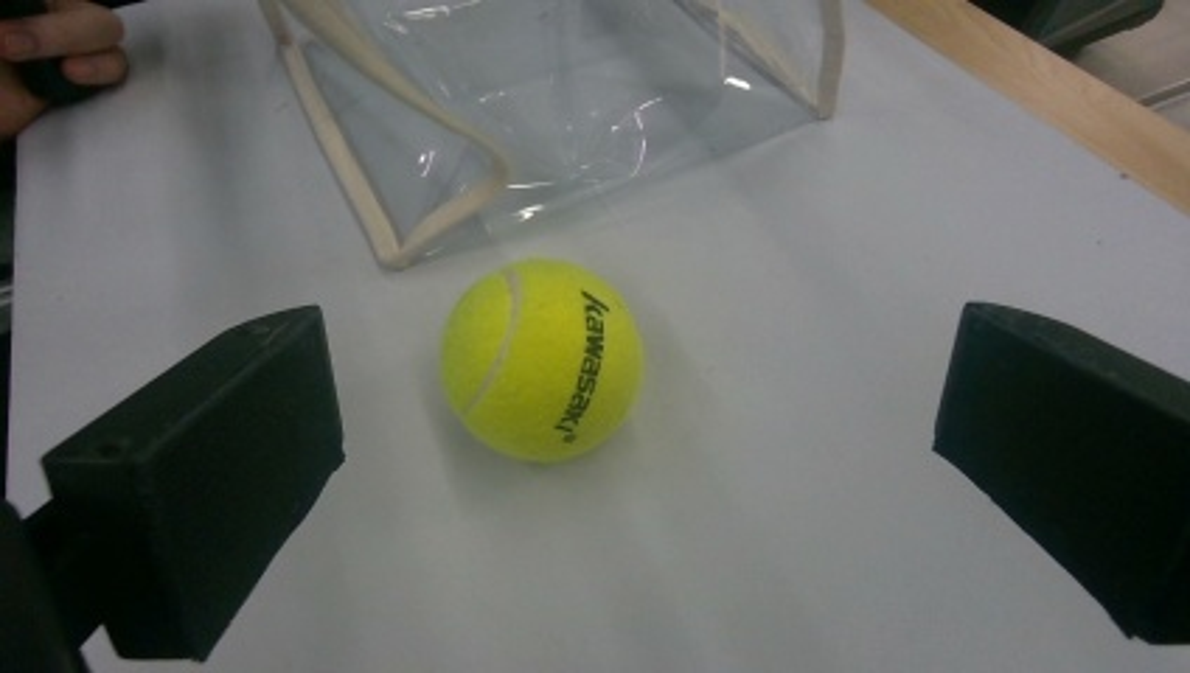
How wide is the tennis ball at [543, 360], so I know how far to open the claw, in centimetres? About 6.2 centimetres.
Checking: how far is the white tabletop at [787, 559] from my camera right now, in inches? About 7.8 inches.
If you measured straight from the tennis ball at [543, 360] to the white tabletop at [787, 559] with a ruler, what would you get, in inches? About 4.1 inches.
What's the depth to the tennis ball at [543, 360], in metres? About 0.174 metres.
